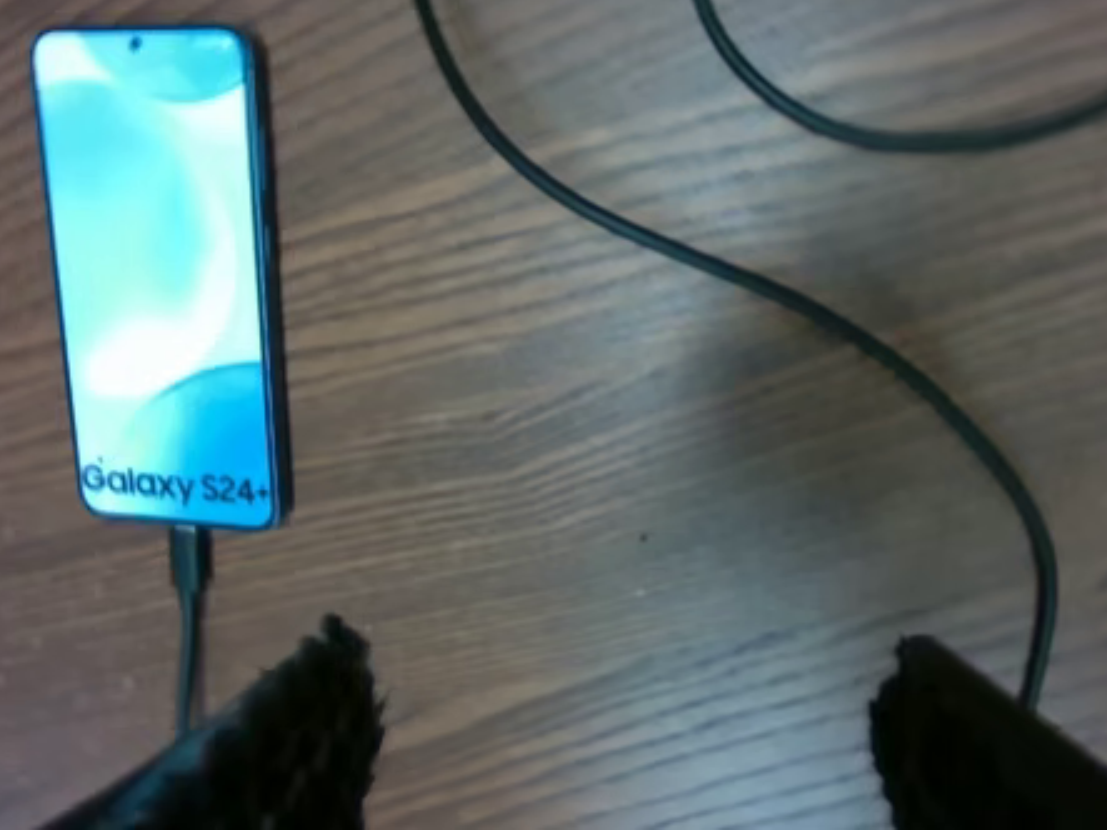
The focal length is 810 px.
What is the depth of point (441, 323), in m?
0.252
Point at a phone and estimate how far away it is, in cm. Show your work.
Position in the image: (158, 276)
Edges: (143, 27), (178, 521)
Apparent size = √((178 − 143)² + (521 − 27)²) = 495 px
Actual size ≈ 15.5 cm
Depth = focal length × actual size ÷ apparent size = 810 × 15.5 ÷ 495 = 25.4 cm
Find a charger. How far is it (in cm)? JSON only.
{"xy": [883, 353], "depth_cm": 22.9}
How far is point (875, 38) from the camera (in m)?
0.219
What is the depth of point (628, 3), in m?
0.227
